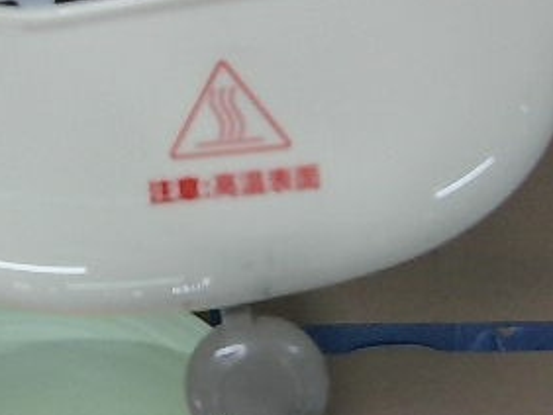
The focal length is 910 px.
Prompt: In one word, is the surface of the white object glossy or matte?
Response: Glossy

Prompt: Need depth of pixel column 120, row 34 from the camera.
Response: 12.8cm

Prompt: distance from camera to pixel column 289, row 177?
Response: 13.1cm

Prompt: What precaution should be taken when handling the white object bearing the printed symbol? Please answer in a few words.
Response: Avoid touching its hot surface.

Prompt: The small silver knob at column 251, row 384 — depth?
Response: 15.4cm

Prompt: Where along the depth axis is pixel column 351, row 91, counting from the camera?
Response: 13.0cm

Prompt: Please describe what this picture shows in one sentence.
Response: The picture shows a close view of a shiny white curved object with a red triangular warning symbol and red Chinese text, above a rounded grey part, a pale green surface and a brown background with a blue strip.

